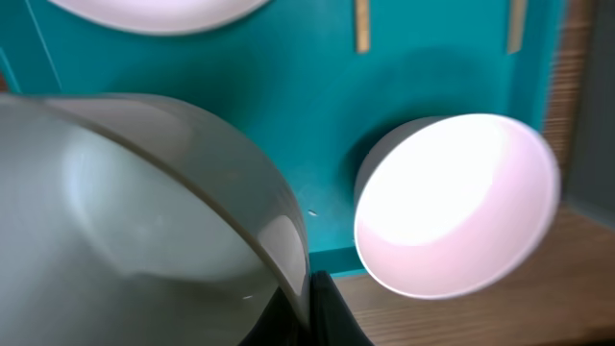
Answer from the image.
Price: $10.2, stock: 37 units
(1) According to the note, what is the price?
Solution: The price is $10.2.
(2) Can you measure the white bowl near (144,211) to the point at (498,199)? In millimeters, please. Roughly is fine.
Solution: Roughly 208 mm
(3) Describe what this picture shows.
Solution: A close-up view from above shows a large greyish rounded dish in the foreground, a white cup or bowl on the right, and part of another white dish and two thin light-brown sticks at the top, over a blue-green surface.
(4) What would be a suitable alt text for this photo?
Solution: Pale rounded dishes and thin stick-like items on a flat blue-green surface, seen from above.
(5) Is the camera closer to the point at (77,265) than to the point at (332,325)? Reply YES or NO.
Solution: NO
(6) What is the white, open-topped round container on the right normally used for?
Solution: It is normally used for holding food or drink.
